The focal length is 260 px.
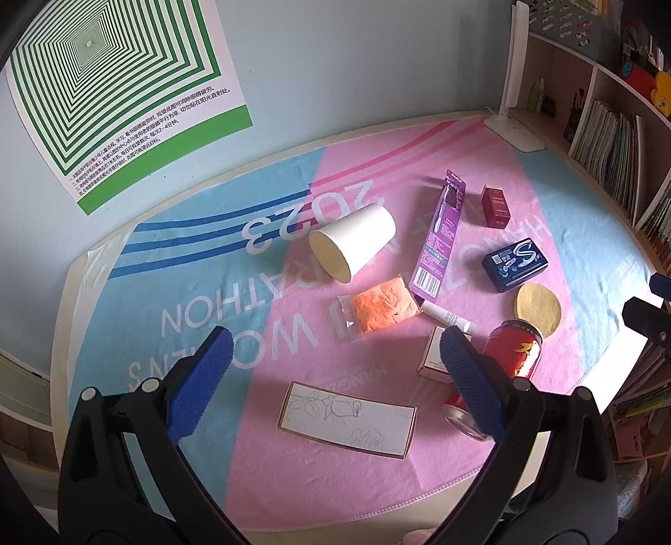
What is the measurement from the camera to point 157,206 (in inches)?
18.86

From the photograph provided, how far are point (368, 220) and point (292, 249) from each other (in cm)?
11.9

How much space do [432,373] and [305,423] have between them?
124 mm

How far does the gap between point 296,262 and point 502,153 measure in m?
0.466

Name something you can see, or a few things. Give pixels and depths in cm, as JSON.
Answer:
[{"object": "navy gum box", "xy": [514, 264], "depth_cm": 26.8}, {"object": "dark red small box", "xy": [496, 207], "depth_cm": 31.3}, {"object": "small pink-white box", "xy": [433, 355], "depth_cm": 21.3}, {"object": "orange packet", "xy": [380, 308], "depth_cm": 27.0}, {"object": "flat flower-printed box", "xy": [348, 419], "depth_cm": 18.5}, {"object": "purple toothbrush pack", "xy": [441, 234], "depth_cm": 31.8}]

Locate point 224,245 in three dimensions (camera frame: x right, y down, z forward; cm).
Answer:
(-17.6, -2.6, 37.8)

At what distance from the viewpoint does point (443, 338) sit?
0.110 metres

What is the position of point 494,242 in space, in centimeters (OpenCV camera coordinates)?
(22.0, -2.7, 31.4)

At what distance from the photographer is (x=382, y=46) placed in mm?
386

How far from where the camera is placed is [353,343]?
27.1 cm

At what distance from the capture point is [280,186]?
1.431 feet

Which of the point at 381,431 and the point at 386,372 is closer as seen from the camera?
the point at 381,431

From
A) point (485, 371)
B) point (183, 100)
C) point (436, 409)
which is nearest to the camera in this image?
point (485, 371)

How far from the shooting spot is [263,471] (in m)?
0.198

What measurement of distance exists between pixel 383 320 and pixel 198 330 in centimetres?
23.6

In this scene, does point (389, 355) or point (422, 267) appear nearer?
point (389, 355)

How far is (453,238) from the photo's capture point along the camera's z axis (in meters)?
0.323

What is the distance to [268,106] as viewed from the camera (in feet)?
1.423
